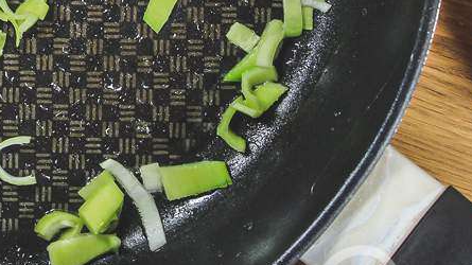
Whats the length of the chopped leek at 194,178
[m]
approx. 0.024 metres
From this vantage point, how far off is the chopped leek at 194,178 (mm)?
approx. 432 millimetres
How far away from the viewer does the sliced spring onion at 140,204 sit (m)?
approx. 0.433 metres
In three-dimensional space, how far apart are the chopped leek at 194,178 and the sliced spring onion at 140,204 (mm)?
approx. 21 millimetres
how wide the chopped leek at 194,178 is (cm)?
approx. 1.2 centimetres
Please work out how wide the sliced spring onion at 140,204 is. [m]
approx. 0.007 metres
